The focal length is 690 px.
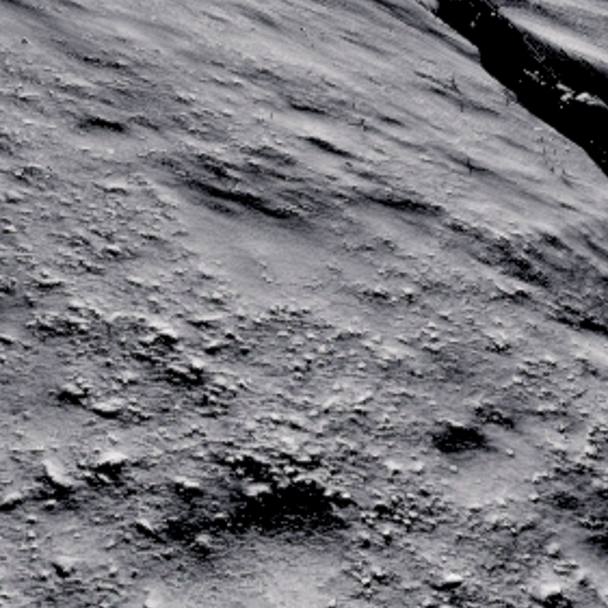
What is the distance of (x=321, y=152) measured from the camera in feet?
23.7

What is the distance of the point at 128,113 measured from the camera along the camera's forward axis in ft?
21.6

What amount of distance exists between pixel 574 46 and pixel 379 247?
64229 millimetres

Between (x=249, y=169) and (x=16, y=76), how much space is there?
2.19 metres

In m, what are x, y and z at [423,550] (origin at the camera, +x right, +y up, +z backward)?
(0.62, -1.27, -3.42)

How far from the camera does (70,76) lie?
22.5 ft

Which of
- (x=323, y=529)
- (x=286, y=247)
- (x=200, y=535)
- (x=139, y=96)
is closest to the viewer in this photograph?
(x=200, y=535)

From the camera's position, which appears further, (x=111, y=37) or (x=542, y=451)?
(x=111, y=37)

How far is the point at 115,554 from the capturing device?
9.72ft

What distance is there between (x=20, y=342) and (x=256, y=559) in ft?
5.75

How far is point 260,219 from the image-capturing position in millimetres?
5713

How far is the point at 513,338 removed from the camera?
5.38m

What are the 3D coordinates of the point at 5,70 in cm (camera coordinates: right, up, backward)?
(-261, 204, -653)

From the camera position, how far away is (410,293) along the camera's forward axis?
5468 mm

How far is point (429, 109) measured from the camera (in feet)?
33.0

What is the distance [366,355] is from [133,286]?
1.57 m

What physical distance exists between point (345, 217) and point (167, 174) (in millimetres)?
1543

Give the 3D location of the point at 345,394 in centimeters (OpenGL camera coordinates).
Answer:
(27, -57, -424)

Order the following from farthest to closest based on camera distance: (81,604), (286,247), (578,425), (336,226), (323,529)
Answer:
1. (336,226)
2. (286,247)
3. (578,425)
4. (323,529)
5. (81,604)

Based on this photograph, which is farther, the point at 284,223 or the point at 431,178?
the point at 431,178

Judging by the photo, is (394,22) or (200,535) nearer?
(200,535)

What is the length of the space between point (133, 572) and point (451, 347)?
114 inches

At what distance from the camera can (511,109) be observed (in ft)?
38.5
